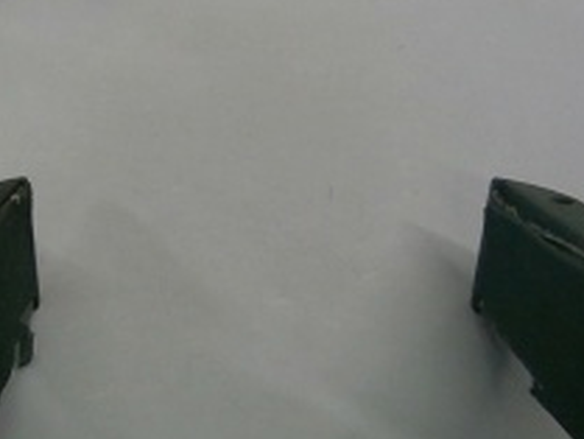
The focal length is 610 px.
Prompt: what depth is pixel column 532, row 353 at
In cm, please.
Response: about 9 cm

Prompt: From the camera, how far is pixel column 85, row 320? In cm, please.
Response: about 11 cm

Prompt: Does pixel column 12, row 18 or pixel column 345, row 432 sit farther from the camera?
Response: pixel column 12, row 18

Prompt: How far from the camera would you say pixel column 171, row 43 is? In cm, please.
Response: about 14 cm

